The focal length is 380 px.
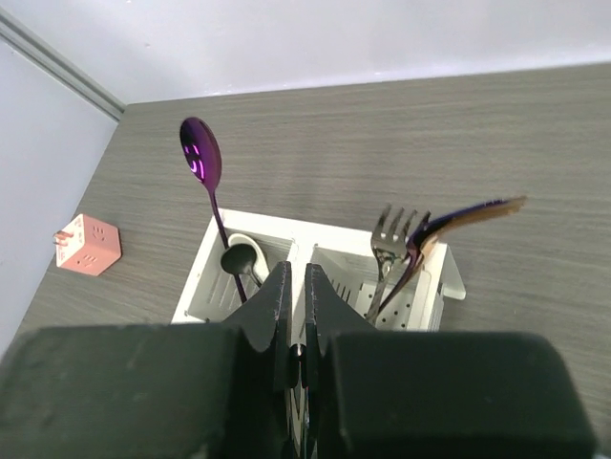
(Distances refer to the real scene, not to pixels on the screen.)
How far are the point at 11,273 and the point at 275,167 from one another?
47.7 centimetres

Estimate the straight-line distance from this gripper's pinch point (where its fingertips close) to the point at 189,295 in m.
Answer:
0.172

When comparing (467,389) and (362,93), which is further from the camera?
(362,93)

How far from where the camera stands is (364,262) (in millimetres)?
265

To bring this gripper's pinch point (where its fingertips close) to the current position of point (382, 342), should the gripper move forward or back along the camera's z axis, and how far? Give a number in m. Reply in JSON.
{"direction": "back", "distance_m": 0.115}

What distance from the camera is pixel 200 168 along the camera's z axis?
0.941ft

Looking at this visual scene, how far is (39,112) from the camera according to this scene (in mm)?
610

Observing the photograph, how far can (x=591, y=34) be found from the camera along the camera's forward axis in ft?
1.129

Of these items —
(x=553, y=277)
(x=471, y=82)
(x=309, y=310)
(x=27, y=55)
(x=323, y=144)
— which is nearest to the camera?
(x=309, y=310)

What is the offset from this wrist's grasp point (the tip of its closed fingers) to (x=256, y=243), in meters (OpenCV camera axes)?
(-0.040, -0.006, 0.165)

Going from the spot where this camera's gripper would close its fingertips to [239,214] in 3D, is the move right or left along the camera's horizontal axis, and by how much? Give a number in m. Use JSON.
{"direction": "left", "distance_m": 0.052}

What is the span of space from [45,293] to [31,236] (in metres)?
0.100

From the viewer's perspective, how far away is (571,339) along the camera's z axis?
281mm

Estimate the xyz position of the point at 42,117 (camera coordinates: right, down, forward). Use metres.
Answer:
(-0.440, -0.186, 0.615)

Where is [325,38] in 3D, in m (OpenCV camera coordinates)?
(0.021, -0.223, 0.436)

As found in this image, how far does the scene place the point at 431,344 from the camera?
0.034 m

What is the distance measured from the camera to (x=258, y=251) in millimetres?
310

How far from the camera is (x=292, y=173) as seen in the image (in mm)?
464

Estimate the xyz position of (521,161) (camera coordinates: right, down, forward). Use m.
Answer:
(0.201, -0.064, 0.348)

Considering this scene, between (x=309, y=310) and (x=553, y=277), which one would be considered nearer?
(x=309, y=310)

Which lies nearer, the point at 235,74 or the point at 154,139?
the point at 235,74

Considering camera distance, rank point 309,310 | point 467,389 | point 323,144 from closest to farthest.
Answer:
point 467,389
point 309,310
point 323,144

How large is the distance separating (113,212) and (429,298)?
547 millimetres

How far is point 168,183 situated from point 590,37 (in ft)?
1.750

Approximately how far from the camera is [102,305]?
20.74 inches

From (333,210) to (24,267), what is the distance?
0.541 metres

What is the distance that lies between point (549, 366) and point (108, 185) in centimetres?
70.8
